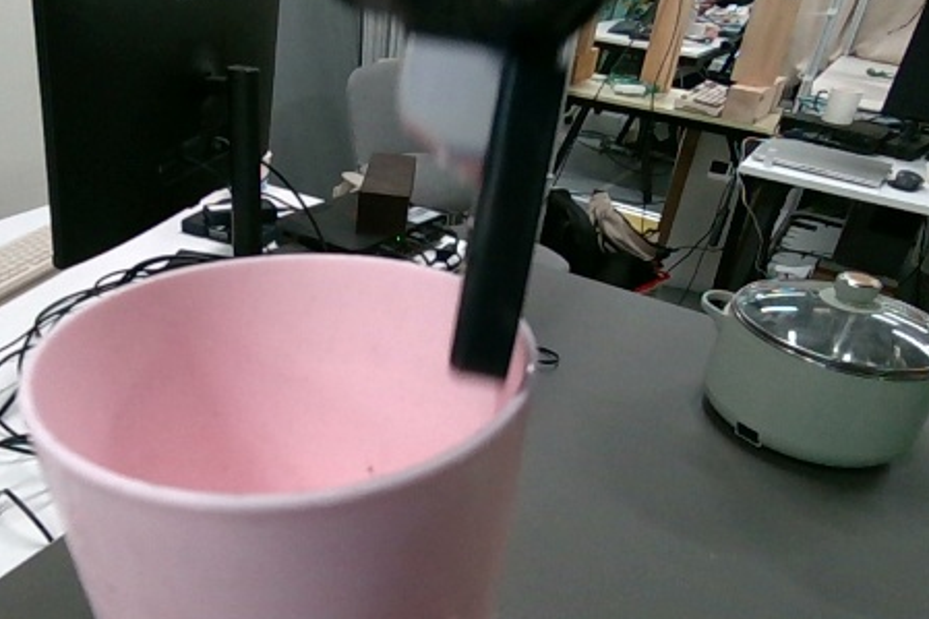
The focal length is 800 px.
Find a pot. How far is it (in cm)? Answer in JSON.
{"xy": [828, 375], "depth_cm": 84.2}
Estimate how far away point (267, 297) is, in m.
0.142
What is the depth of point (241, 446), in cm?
14.9
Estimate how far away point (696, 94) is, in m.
2.469
